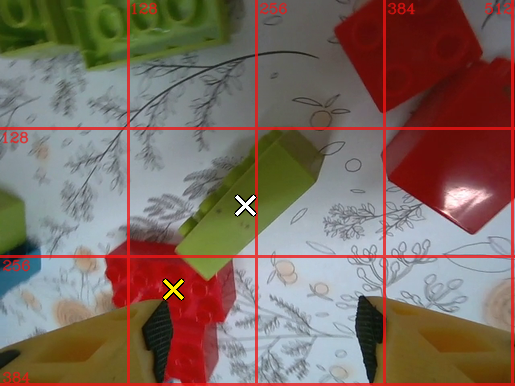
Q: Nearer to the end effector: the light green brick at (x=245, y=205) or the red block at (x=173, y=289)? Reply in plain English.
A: It's the light green brick.
